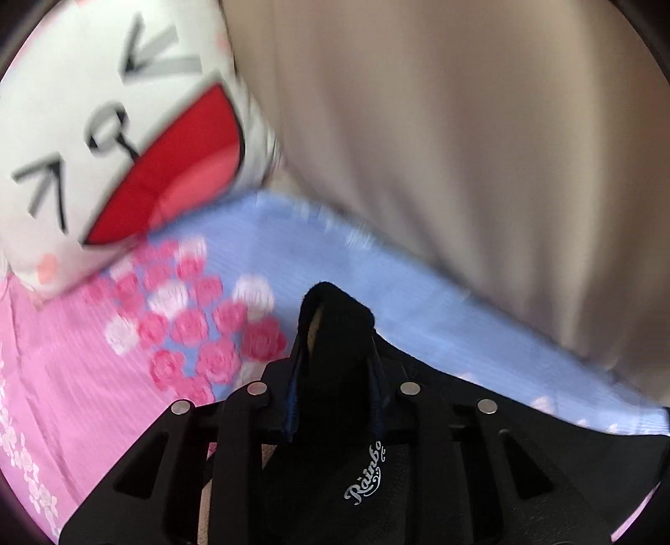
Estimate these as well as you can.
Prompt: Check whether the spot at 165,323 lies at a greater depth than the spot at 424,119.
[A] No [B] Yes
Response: [B]

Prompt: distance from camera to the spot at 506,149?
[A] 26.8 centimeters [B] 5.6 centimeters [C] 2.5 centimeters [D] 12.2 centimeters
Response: [D]

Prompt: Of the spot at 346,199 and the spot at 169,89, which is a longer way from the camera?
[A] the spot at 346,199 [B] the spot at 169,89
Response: [A]

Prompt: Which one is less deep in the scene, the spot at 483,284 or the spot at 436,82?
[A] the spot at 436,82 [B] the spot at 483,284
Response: [A]

